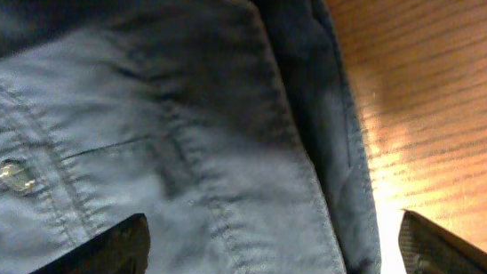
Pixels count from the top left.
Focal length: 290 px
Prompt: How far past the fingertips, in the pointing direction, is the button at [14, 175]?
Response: 1.1 in

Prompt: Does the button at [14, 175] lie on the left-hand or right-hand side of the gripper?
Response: left

